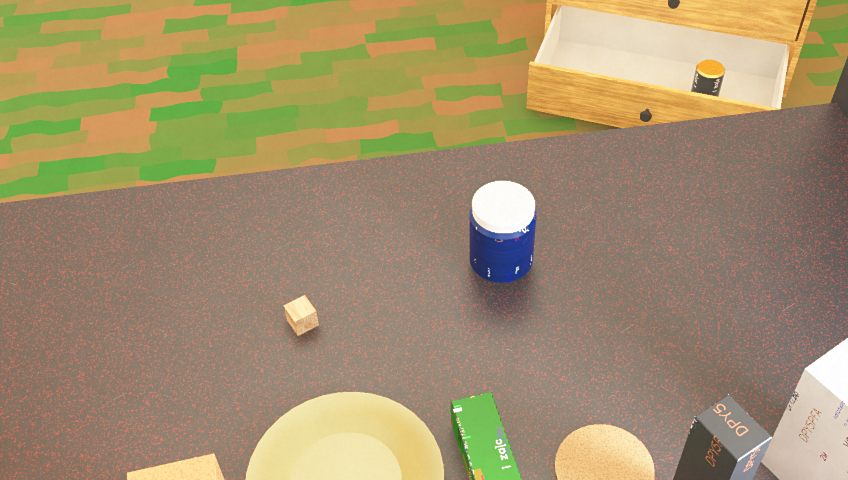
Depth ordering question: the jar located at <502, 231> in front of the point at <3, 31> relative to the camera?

Yep.

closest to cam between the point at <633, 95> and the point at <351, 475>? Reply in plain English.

The point at <351, 475> is closer to the camera.

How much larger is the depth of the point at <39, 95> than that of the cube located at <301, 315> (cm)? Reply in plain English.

Around 139.8 cm, I think.

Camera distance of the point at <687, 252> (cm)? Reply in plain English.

114.5 cm, roughly.

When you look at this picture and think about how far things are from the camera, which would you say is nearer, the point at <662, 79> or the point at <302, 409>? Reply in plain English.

The point at <302, 409> is closer.

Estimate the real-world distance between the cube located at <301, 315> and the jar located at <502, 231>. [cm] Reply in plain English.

Close to 24.0 cm.

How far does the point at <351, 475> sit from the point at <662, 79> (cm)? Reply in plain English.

Close to 170.8 cm.

